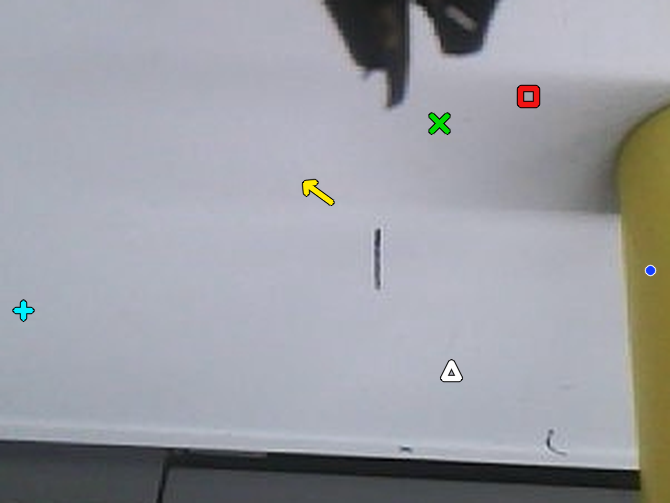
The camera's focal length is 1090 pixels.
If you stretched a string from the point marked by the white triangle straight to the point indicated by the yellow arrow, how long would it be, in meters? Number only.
0.132
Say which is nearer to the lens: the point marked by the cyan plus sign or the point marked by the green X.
point marked by the green X
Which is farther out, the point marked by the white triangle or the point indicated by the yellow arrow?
point marked by the white triangle
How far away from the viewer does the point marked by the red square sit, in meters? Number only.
0.329
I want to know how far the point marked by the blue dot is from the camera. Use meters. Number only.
0.300
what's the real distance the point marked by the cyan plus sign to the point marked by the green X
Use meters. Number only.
0.203
